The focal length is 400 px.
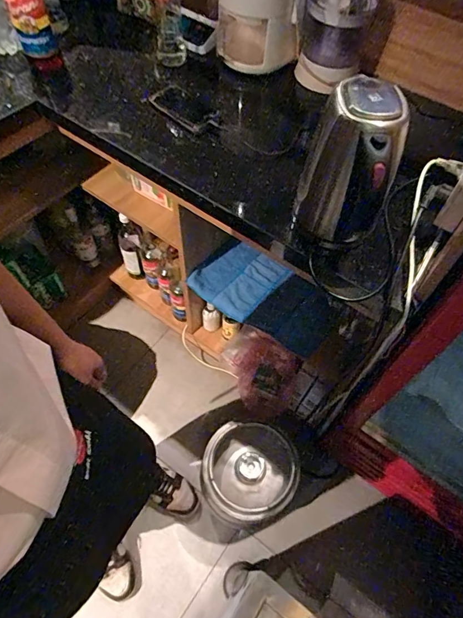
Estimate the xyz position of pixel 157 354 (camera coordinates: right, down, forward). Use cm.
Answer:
(-26.0, 16.0, 144.6)

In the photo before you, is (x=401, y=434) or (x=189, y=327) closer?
(x=401, y=434)

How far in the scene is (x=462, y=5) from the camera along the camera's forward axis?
2.219 ft

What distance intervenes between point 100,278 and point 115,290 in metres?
0.071

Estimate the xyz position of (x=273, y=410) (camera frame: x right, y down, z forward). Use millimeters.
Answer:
(129, 310, 1230)

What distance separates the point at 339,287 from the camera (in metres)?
0.704

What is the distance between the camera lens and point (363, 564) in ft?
3.641

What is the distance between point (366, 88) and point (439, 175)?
0.867ft

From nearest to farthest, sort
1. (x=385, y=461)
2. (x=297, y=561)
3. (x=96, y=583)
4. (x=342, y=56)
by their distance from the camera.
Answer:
(x=96, y=583) < (x=342, y=56) < (x=385, y=461) < (x=297, y=561)

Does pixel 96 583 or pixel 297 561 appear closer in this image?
pixel 96 583

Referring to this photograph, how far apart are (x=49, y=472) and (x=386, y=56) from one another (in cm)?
110.6

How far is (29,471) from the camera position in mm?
338

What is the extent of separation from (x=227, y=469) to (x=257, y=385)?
0.273 m

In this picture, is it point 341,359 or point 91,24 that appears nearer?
point 341,359

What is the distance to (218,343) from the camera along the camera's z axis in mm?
1328

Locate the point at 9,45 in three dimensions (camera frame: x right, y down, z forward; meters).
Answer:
(-0.483, -0.573, 0.906)

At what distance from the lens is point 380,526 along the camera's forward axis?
1123mm

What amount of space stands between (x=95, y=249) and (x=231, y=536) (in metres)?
0.992

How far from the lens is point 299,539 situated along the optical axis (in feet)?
3.809

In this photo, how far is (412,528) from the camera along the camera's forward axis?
108.0 cm

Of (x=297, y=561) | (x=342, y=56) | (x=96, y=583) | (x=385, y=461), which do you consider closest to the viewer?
(x=96, y=583)

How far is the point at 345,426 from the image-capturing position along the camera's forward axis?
102.8 cm

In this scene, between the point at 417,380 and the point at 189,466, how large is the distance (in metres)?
0.738
